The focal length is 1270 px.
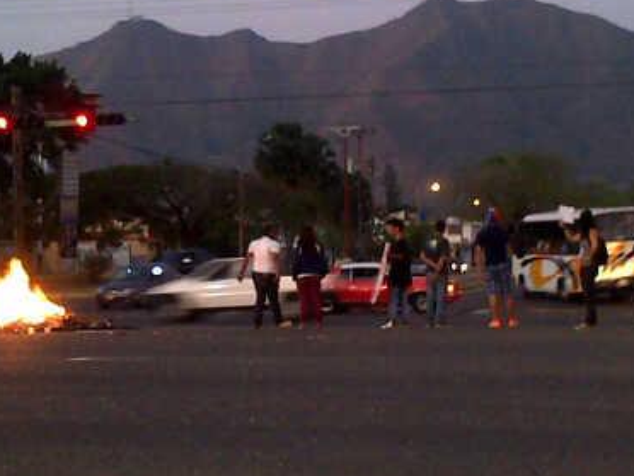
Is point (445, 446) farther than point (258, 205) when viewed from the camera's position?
No

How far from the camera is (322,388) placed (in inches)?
442

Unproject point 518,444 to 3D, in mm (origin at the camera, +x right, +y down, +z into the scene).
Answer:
(1323, 1351, 8300)

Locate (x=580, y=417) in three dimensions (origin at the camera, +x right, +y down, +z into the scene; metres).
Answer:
(1.95, 1.32, 9.37)

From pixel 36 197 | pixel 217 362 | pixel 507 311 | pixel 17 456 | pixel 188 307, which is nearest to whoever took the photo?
pixel 17 456

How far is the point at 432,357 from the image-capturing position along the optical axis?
13.5 m

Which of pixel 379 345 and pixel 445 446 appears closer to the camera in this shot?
pixel 445 446

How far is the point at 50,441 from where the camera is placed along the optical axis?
8.75 meters

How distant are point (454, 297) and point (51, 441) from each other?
22953 mm

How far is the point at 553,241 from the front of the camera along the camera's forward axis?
3926cm

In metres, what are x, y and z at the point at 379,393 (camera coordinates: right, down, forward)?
(0.53, 1.32, 10.83)

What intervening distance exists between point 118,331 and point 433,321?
15.9 feet

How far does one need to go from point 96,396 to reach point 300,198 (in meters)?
67.4

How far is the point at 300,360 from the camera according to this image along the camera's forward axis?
44.5 feet

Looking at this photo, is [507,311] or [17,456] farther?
[507,311]

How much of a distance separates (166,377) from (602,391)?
164 inches

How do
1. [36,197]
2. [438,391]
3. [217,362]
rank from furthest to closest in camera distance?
[36,197] → [217,362] → [438,391]

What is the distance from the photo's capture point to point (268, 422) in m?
9.39

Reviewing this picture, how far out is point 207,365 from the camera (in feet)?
43.6

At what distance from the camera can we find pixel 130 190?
7230 cm

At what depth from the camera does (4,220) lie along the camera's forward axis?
58.5 m

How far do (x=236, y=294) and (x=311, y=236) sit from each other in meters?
7.17

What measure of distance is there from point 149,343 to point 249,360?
3.00 metres
